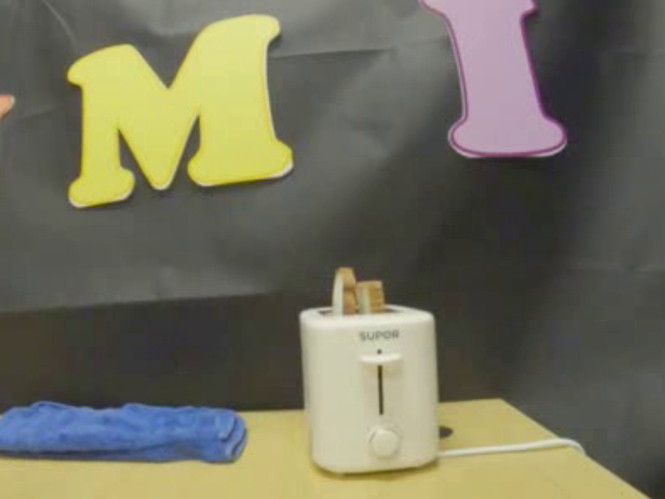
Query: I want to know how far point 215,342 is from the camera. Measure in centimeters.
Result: 72.5 cm
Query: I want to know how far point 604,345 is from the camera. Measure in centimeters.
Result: 65.0 cm
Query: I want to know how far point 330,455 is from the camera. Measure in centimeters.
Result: 47.0 cm
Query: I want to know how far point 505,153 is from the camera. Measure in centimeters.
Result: 67.2 cm
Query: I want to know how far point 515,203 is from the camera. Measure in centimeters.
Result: 68.2 cm
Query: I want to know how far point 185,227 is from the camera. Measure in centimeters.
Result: 74.7 cm
